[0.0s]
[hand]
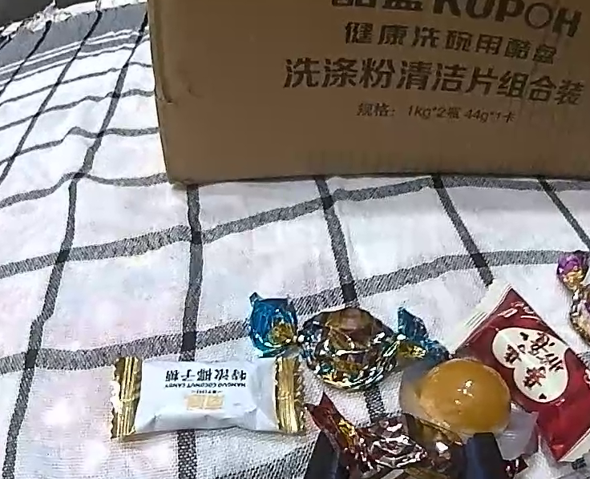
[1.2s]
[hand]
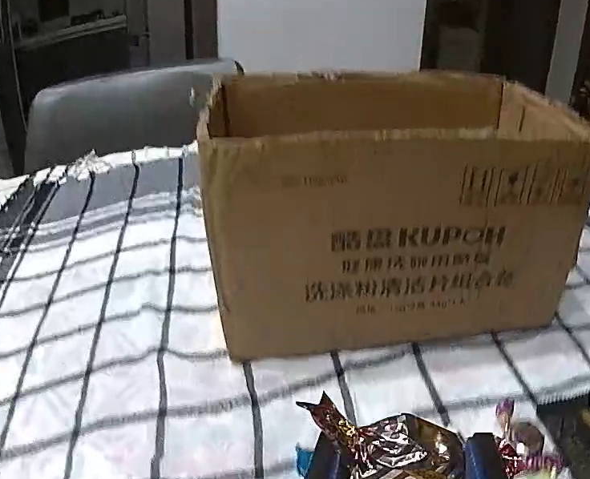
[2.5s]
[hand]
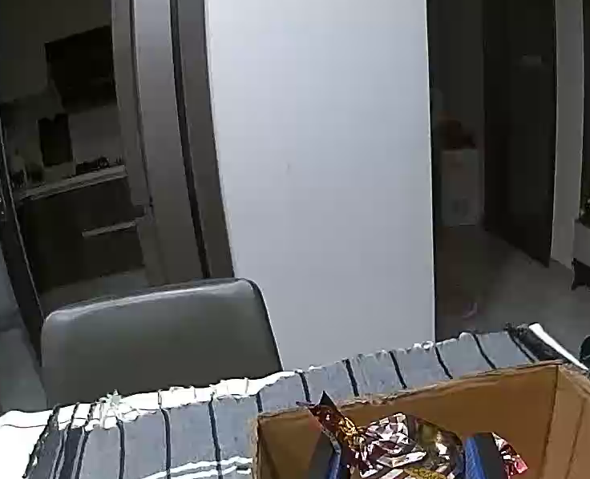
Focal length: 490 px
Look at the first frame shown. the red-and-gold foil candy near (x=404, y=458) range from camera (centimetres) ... 10.5
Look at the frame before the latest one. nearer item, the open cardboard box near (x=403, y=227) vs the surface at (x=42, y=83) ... open cardboard box near (x=403, y=227)
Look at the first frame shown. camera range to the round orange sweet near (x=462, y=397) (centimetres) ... 12.5
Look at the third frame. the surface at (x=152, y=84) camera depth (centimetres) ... 140.1
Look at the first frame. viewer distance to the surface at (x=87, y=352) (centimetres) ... 15.6
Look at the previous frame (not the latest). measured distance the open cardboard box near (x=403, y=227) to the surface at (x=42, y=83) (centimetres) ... 356.0
